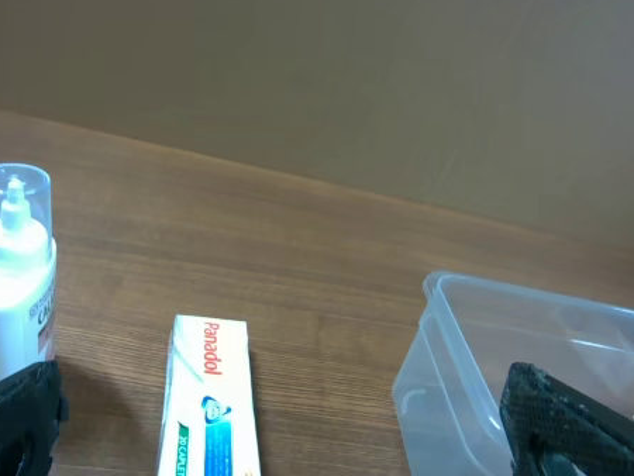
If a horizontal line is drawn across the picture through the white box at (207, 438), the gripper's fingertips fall above it.
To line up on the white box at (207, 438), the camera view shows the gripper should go down.
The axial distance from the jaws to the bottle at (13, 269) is 9.8 centimetres.
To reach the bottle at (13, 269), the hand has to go left.
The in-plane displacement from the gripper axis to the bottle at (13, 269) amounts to 11.8 centimetres to the left and 3.3 centimetres down.
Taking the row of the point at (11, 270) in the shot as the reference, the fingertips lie below it.
